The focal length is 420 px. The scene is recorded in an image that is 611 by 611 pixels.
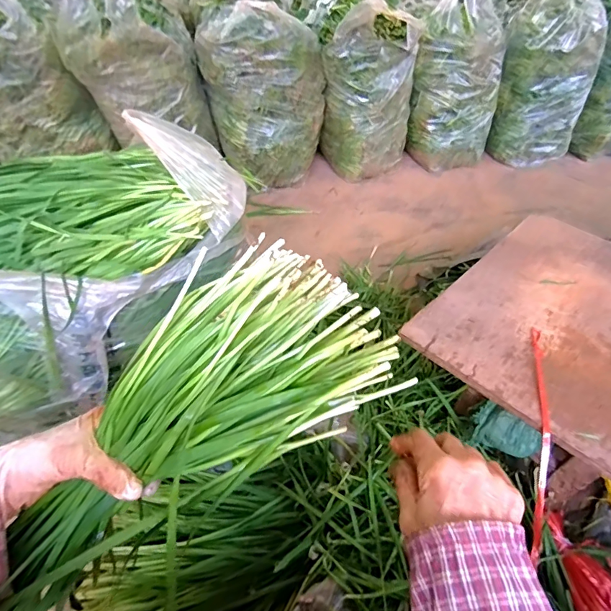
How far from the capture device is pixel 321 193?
57.03 inches

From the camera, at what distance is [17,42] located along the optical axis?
1133 mm

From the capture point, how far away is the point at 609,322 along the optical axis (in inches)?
21.59

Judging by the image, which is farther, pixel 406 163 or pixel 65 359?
pixel 406 163

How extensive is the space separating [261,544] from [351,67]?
4.054 feet

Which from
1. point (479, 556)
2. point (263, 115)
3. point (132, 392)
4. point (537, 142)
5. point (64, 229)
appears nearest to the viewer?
point (479, 556)

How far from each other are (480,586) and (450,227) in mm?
1211

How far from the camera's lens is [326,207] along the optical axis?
1399mm

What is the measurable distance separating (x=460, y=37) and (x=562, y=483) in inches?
49.77

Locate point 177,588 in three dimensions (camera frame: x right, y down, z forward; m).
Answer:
(-0.181, 0.408, 0.620)

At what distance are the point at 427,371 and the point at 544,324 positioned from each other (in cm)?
29.9

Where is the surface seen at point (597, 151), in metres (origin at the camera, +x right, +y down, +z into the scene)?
(1.139, -0.601, 1.540)

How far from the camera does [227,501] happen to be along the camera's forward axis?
66.9cm

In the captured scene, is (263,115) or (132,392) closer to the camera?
(132,392)

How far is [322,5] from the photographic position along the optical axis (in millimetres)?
1283

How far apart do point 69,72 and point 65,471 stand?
1.231 meters

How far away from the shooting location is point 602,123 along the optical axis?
1475mm

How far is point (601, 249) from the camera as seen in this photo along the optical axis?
665 millimetres

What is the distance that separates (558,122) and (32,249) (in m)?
1.629

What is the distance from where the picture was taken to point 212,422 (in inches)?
13.48

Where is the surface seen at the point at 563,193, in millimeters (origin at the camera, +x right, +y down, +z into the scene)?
(939, -405, 1444)

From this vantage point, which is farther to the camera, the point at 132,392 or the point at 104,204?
the point at 104,204

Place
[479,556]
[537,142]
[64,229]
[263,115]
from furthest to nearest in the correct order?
[537,142], [263,115], [64,229], [479,556]
